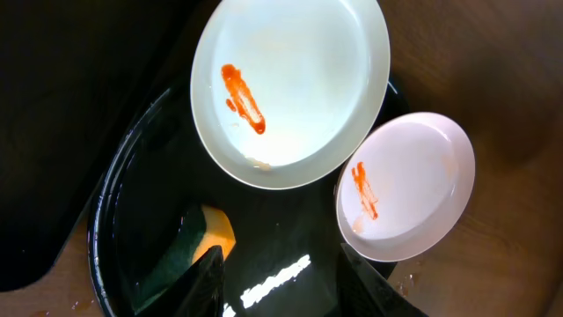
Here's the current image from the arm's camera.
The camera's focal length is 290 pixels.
Question: How far above or below the gripper's pointing line does the plate at 290,69 sit in the in-hand camera (inches)? Tell me briefly.
Answer: Go 1.3 inches up.

Question: L/R offset to the plate at 290,69 from the tips (inches)? Tell me briefly.
Answer: Looks like 0.3 inches to the right.

Question: How deep is the plate at 290,69 relative to the fingertips, in the gripper's pointing direction (inches)? Tell me briefly.
Answer: Approx. 7.6 inches.

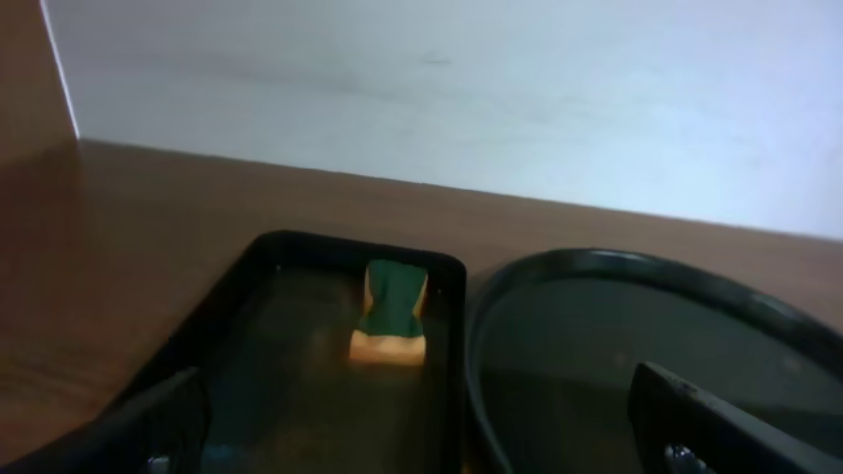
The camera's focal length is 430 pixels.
Question: How far above or below the gripper's pointing line does the smaller rectangular black tray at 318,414 sit in the in-hand camera (inches)? Tell me briefly.
Answer: Go 5.9 inches down.

Question: L/R offset to the smaller rectangular black tray from the tips (inches)? Tell me briefly.
Answer: Looks like 2.6 inches to the left.

Question: How deep is the smaller rectangular black tray relative to the fingertips, in the gripper's pointing direction (inches)? Tell me briefly.
Answer: Approx. 5.0 inches.

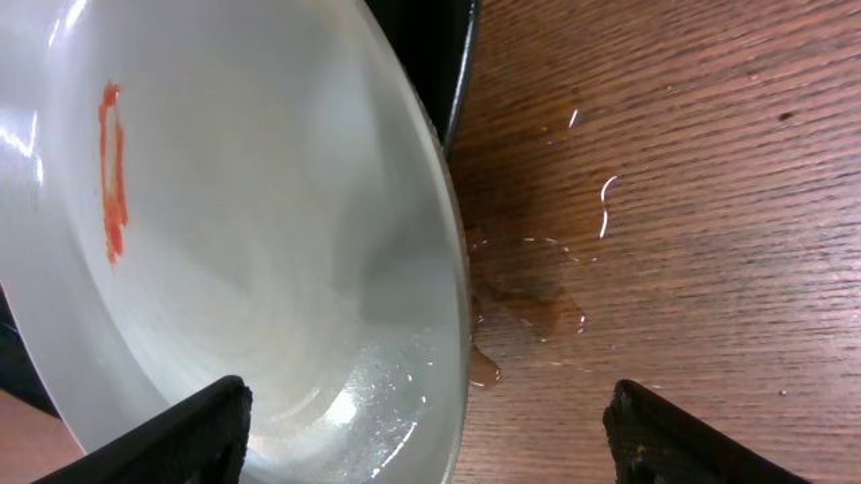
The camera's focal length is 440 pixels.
Question: How far above or below the gripper's pointing line does the plate at 232,234 sit in the in-hand camera (inches)? Tell me briefly.
Answer: Go 0.7 inches up.

Question: L/R offset to the plate at 232,234 from the tips (inches)? Tell me briefly.
Answer: Looks like 2.3 inches to the left.

Question: How deep is the plate at 232,234 relative to the fingertips, in the gripper's pointing direction (inches)? Tell me briefly.
Answer: Approx. 1.9 inches.

